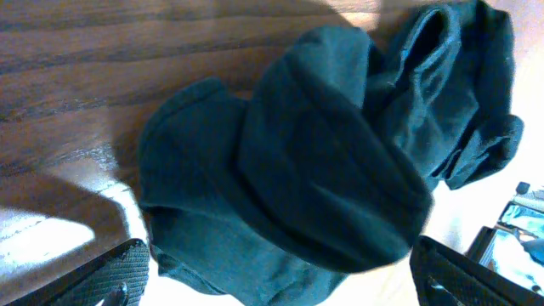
My fingers vs the black garment at (291,174): how far apart, left to right (centimetres)?
0.6 cm to the right.
